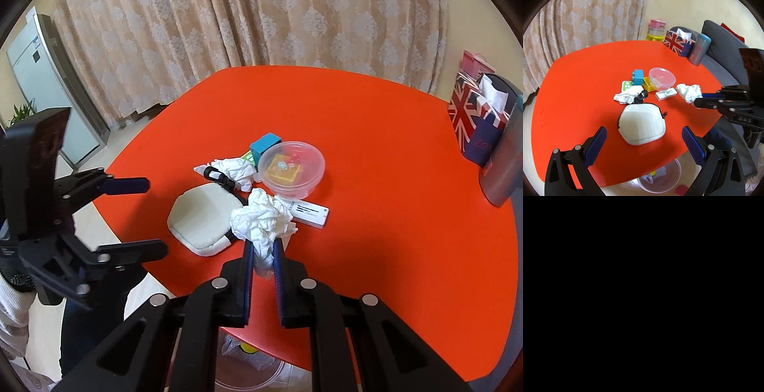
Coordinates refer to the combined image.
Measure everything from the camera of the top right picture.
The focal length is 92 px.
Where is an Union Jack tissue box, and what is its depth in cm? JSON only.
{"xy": [678, 41], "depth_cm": 36.1}
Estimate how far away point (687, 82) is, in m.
0.27
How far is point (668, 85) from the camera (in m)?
0.18
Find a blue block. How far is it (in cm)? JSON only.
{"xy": [638, 77], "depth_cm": 18.8}
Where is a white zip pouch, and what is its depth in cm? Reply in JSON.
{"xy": [641, 125], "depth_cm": 14.9}
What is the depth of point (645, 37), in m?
1.26
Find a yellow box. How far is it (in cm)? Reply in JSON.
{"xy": [648, 84], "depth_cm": 20.9}
